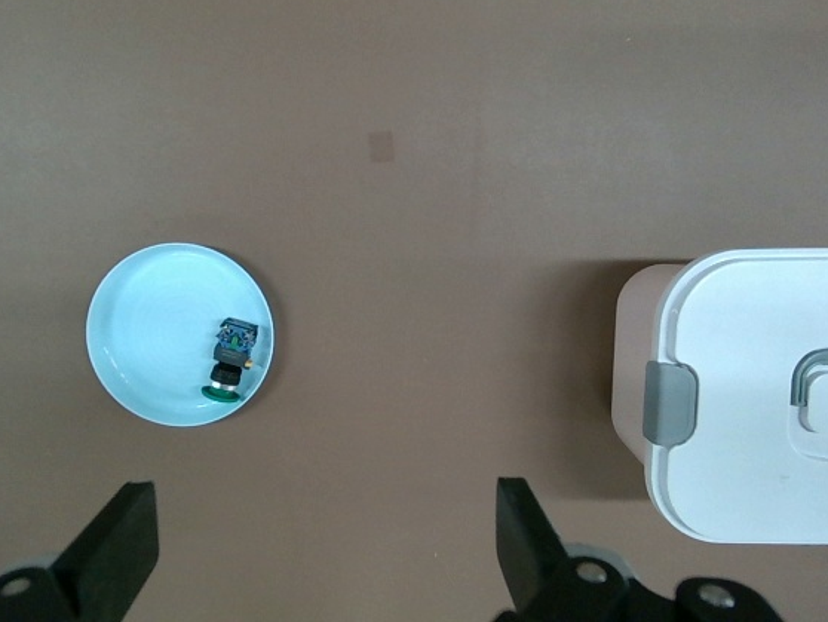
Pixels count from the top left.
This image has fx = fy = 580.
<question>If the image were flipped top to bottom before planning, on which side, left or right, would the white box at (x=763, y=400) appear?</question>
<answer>right</answer>
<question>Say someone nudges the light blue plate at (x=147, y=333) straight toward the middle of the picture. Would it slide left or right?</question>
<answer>right</answer>
